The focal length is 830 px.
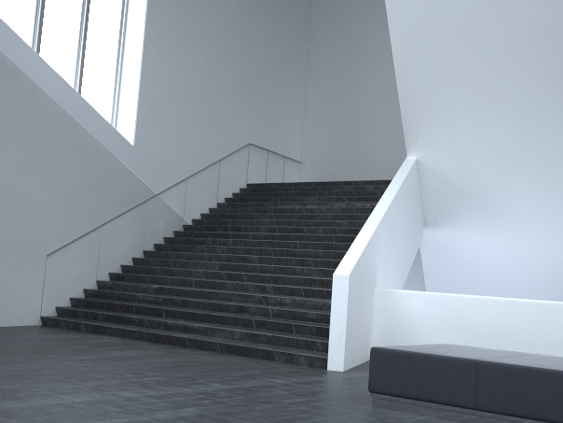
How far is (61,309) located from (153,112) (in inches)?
197

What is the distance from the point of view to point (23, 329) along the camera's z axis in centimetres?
1436

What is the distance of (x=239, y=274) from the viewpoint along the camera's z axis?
50.0 ft

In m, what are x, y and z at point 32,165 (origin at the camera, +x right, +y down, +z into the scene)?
(-4.47, -0.83, 15.06)

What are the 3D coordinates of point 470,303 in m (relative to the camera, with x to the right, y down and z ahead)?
(2.67, 1.30, 11.63)

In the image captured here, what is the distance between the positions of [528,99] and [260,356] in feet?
19.7

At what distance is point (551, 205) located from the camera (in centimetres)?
1489

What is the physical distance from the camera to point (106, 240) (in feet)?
56.0

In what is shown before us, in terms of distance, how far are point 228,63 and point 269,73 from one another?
2.37 m

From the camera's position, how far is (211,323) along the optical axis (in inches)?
536

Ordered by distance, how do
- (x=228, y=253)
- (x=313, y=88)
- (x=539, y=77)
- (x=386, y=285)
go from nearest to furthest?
1. (x=539, y=77)
2. (x=386, y=285)
3. (x=228, y=253)
4. (x=313, y=88)

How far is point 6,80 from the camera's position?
47.3 ft

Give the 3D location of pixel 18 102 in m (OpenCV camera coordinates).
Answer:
(-4.61, -1.92, 14.69)

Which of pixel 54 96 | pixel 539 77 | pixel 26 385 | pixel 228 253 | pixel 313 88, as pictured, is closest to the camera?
pixel 26 385

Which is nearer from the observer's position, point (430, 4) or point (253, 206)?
point (430, 4)

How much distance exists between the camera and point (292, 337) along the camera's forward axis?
39.0ft

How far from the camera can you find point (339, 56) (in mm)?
24919

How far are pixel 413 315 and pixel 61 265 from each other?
23.4ft

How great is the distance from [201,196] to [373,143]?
594cm

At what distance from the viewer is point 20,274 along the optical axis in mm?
14915

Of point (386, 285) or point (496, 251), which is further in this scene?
point (496, 251)

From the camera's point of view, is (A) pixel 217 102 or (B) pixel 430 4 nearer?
(B) pixel 430 4

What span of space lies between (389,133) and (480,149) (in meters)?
8.48
